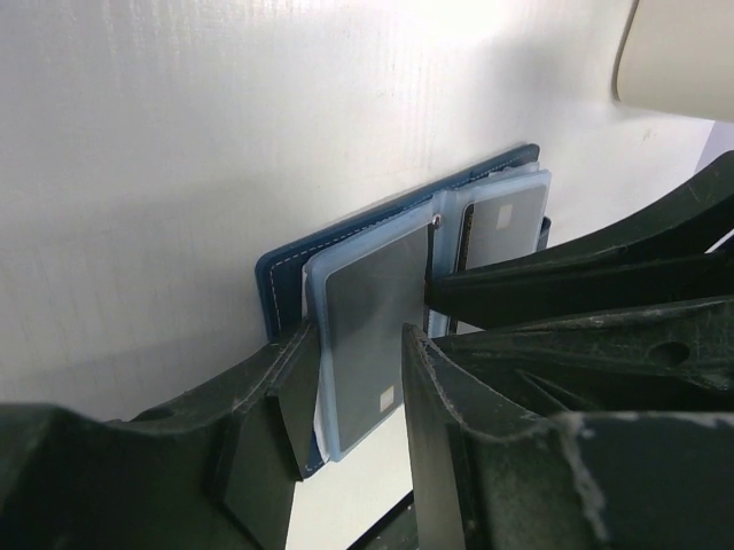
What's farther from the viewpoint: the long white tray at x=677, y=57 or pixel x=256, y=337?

The long white tray at x=677, y=57.

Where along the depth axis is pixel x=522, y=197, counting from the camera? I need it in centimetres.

19.9 cm.

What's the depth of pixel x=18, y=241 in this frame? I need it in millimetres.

85 mm.

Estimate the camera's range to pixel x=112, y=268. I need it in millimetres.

100 mm.

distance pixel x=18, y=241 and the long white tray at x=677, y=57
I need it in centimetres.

29.2 cm.

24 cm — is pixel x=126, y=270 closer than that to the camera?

Yep.

